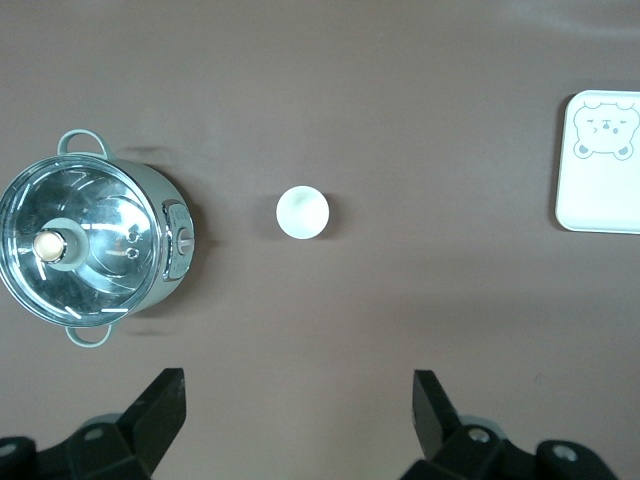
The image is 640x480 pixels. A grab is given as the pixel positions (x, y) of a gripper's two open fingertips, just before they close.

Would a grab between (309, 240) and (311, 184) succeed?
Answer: Yes

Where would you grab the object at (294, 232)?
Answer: [[304, 182], [306, 241]]

